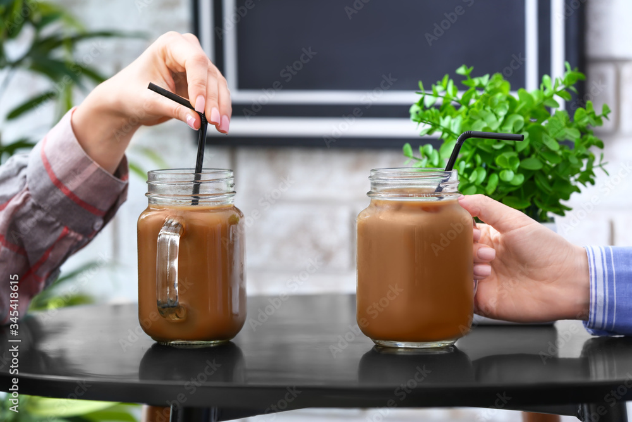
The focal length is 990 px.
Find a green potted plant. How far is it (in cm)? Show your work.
Pixel: (513, 161)
Edges: (411, 110), (602, 165)
Apparent size = sqrt((602 - 411)^2 + (165 - 110)^2) = 199 px
Actual size: about 17.0 cm
Distance = focal length * actual size / apparent size = 990 * 17.0 / 199 = 84.6 cm
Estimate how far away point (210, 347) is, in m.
0.749
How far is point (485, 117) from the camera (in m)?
0.834
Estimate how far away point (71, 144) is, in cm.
86.5
